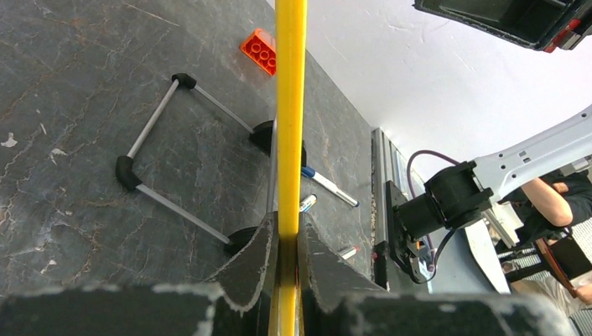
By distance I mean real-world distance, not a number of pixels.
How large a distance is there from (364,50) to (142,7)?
1.613ft

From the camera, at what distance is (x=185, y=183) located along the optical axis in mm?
296

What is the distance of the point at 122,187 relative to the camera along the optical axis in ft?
0.810

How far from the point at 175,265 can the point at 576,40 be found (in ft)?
0.902

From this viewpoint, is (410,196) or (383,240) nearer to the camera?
(383,240)

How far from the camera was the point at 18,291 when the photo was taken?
17.1cm

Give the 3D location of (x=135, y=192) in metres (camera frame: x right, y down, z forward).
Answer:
(-0.113, 0.017, 0.254)

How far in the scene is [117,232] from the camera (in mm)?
228

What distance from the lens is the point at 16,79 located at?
229 mm

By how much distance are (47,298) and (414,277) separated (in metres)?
0.550

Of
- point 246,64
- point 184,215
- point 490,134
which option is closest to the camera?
point 184,215

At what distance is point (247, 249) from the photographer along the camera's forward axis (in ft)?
0.335

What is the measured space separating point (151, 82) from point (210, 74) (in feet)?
0.315

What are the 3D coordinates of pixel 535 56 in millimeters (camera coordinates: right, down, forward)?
(477, -221, 723)

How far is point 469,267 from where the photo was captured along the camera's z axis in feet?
2.707

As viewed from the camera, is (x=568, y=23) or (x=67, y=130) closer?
(x=568, y=23)

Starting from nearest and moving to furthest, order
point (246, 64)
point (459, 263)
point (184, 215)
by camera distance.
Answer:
point (184, 215) → point (246, 64) → point (459, 263)

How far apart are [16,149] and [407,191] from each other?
677 millimetres

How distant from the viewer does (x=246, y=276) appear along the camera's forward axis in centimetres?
8.3

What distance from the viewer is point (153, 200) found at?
26.1cm

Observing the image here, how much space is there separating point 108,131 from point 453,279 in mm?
658

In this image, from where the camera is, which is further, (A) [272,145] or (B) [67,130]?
(A) [272,145]

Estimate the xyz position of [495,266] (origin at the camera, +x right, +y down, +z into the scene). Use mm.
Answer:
(534, 264, 964)
